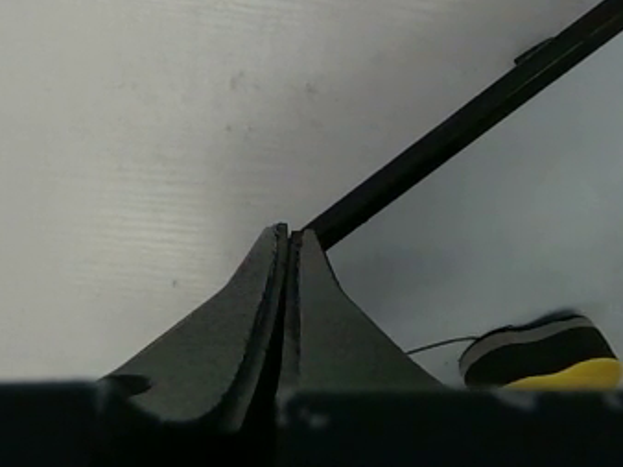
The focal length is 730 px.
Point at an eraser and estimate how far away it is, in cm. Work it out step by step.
Location: (546, 355)
Edges: (463, 350), (612, 350)
Apparent size = 612 − 463 = 149 px
Real size ≈ 3.9 cm
Distance = focal length × real size / apparent size = 730 × 3.9 / 149 = 19.1 cm
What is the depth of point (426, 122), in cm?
29.1
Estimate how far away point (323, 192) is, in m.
0.30
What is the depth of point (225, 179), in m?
0.30
